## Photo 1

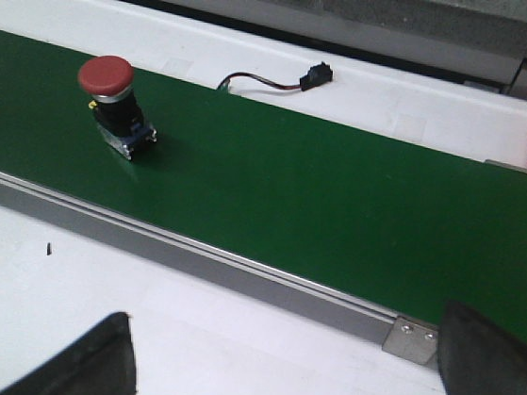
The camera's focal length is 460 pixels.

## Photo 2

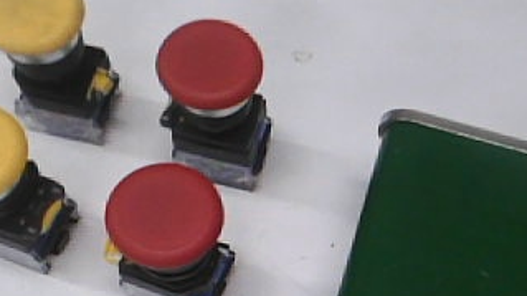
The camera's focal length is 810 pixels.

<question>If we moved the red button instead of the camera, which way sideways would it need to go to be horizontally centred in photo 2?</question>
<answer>right</answer>
